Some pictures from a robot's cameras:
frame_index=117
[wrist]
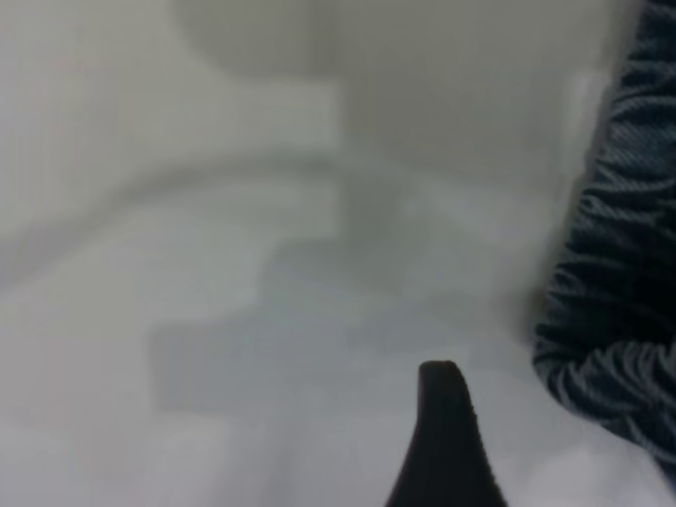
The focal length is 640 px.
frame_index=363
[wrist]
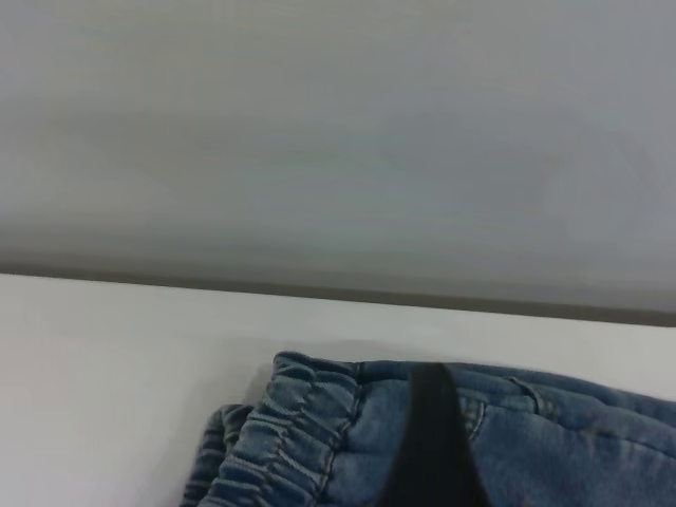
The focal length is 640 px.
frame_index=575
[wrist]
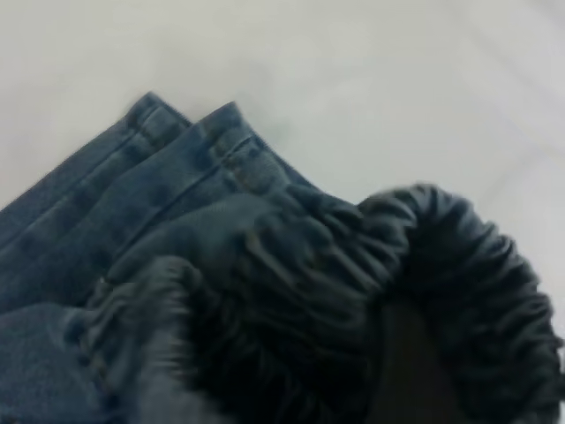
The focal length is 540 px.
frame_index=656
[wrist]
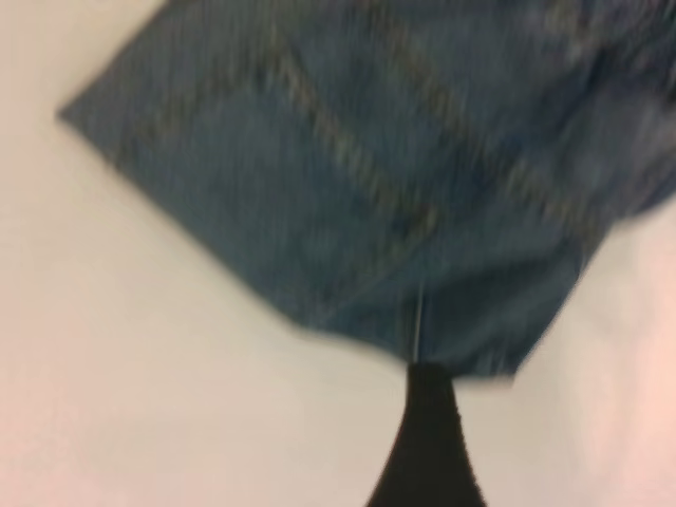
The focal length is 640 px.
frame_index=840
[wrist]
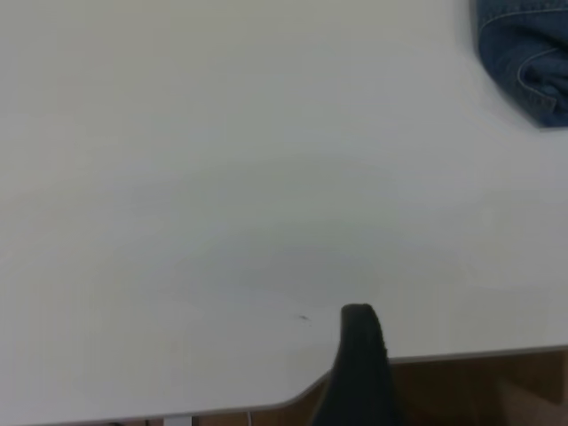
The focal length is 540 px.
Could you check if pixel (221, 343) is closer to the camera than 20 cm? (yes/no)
No.

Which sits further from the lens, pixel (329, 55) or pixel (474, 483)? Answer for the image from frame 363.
pixel (329, 55)

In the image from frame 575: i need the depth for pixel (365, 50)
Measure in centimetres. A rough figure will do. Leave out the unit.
31

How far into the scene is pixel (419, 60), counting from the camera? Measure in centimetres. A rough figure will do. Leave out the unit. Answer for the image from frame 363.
34

